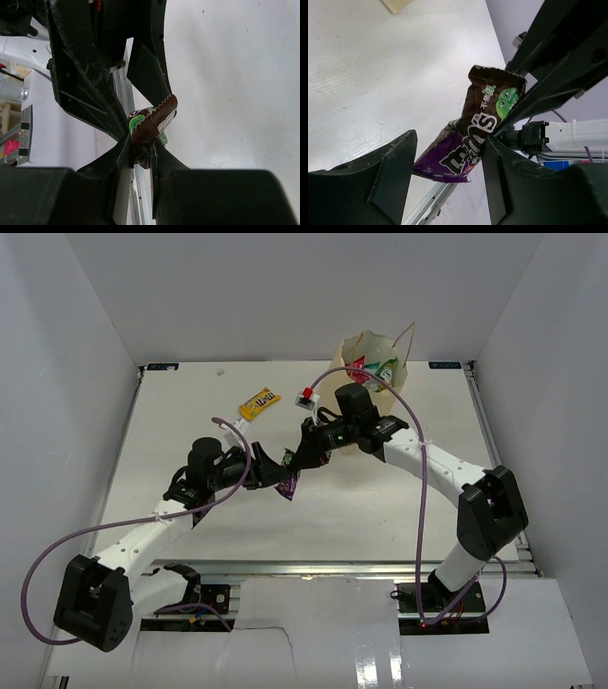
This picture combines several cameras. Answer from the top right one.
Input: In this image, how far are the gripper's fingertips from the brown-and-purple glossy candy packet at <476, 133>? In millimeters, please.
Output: 31 millimeters
